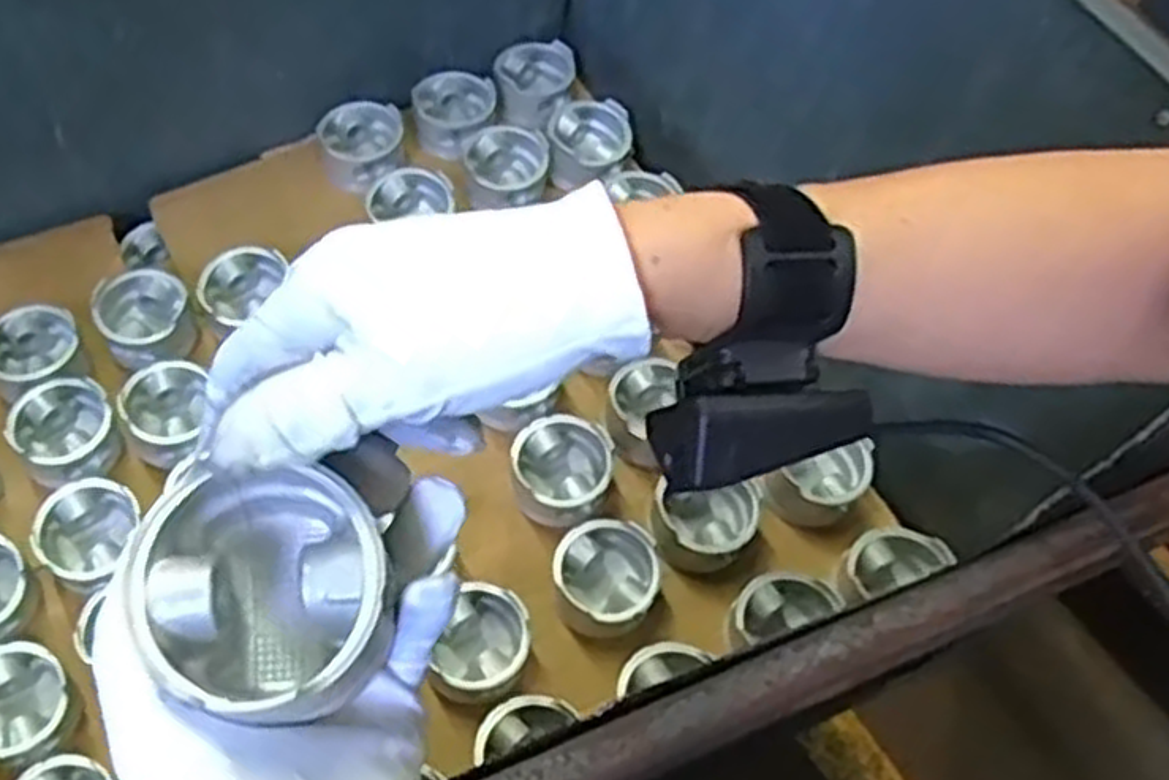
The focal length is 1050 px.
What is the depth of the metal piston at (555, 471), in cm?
83.3
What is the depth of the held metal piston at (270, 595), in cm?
32.9
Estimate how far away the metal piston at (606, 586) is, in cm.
79.0
